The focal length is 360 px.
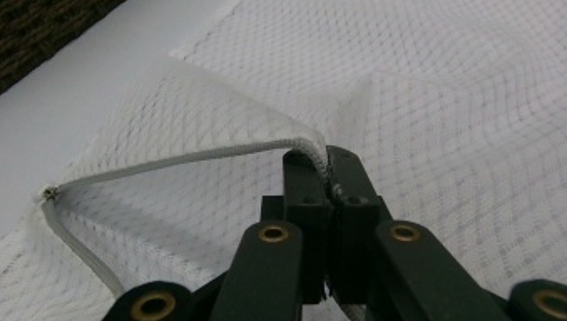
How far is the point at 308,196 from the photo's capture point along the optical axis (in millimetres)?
86

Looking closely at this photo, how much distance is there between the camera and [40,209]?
0.167 meters

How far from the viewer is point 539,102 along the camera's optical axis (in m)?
0.175

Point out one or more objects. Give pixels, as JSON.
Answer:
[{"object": "white mesh laundry bag", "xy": [479, 107]}]

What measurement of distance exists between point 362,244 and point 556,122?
0.466ft

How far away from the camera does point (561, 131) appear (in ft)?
0.522

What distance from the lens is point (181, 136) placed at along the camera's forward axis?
16.6 centimetres

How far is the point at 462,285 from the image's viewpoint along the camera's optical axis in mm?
59

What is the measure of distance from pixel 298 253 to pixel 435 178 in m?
0.107

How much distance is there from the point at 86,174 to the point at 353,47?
16.4cm

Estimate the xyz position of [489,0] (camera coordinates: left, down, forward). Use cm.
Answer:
(-13.3, -10.3, 23.0)

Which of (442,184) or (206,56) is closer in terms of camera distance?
(442,184)

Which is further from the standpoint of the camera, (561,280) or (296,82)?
(296,82)

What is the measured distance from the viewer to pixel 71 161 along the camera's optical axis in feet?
0.662

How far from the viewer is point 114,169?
0.552ft

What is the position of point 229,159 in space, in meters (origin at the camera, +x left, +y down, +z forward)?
(0.025, 0.000, 0.170)

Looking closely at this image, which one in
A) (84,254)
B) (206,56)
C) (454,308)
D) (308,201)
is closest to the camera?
(454,308)

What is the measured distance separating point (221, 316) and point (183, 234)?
10.0 cm
